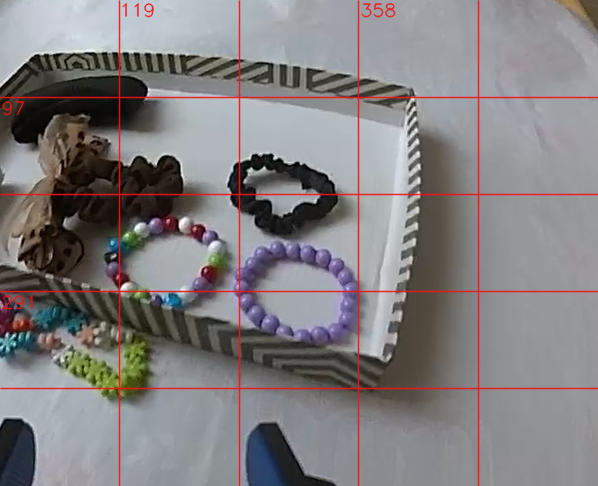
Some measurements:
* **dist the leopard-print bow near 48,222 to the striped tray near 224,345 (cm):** 11.8
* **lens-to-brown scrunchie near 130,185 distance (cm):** 29.5
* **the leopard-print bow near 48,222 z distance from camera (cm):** 25.0
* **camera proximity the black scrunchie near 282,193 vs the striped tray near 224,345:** striped tray
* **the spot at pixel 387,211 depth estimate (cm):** 32.3
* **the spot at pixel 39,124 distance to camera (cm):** 34.3
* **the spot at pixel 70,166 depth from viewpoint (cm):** 30.1
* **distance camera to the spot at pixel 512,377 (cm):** 25.6
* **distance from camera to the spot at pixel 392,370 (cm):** 25.3
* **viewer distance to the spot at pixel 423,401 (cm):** 24.3
